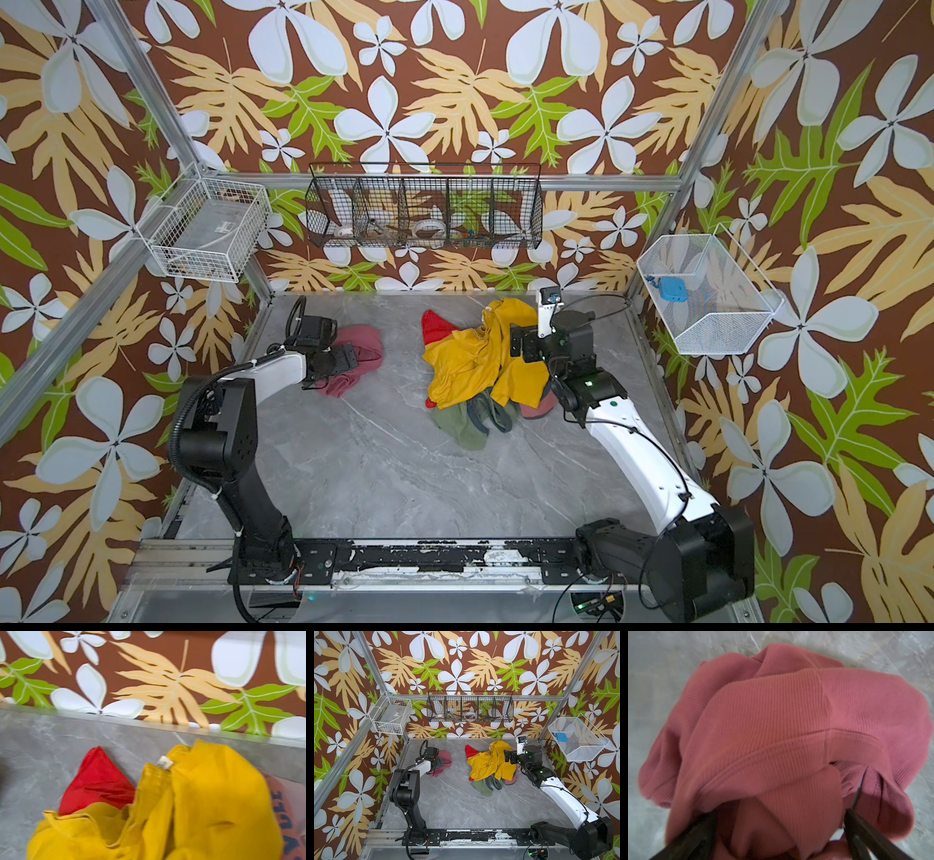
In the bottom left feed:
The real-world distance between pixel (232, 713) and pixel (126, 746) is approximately 221 millimetres.
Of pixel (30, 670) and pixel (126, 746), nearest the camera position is pixel (126, 746).
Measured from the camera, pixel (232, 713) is 509 millimetres away.
